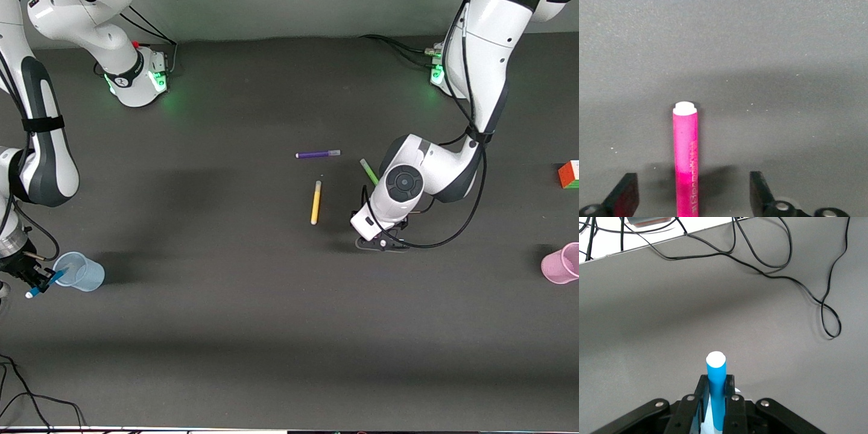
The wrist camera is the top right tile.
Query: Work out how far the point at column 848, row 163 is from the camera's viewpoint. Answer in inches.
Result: approximately 7.0 inches
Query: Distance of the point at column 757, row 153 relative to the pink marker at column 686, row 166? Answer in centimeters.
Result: approximately 5.2 centimeters
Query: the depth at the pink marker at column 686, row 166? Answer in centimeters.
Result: approximately 15.0 centimeters
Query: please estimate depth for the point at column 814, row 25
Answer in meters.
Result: approximately 0.152 meters
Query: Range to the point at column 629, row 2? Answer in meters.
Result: approximately 0.140 meters
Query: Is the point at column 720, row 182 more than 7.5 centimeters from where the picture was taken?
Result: yes
